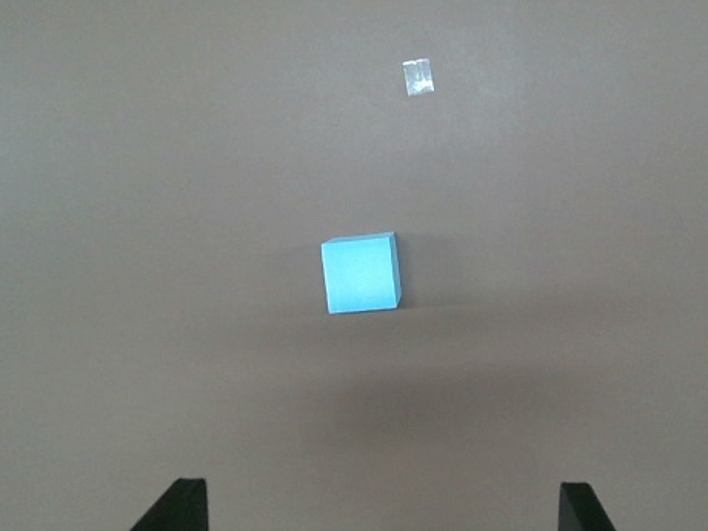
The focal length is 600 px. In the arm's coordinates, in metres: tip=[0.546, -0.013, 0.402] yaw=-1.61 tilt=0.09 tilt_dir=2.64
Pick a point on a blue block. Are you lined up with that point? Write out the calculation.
Blue block: at (362, 280)
Spot straight below the gripper: (430, 260)
Gap right in the picture ≈ -0.059 m
Gap up in the picture ≈ -0.010 m
Picture right, in the arm's axes = (cos(yaw), sin(yaw)) = (cos(-1.61), sin(-1.61)) = (-0.039, -0.999)
Picture up, in the arm's axes = (-sin(yaw), cos(yaw)) = (0.999, -0.039)
Move = gap right × picture right + gap up × picture up = -0.059 × (-0.039, -0.999) + (-0.010) × (0.999, -0.039) = (-0.008, 0.059) m
New position = tip + move = (0.546, -0.013) + (-0.008, 0.059) = (0.538, 0.046) m
Distance to move = √((-0.008)² + 0.059²) = 0.060 m
Lined up (within 0.02 m)? 0.060 ≥ 0.02, so no
